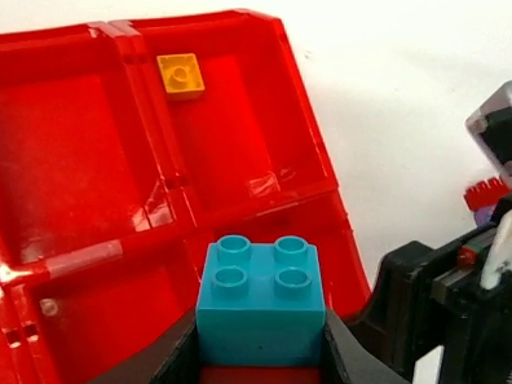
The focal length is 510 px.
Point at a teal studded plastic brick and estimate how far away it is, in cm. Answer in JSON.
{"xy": [260, 309], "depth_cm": 12.3}
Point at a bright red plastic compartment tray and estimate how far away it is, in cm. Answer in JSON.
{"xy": [79, 189], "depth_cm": 38.5}
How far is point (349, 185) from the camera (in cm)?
49.3
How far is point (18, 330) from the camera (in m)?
0.295
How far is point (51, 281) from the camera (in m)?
0.300
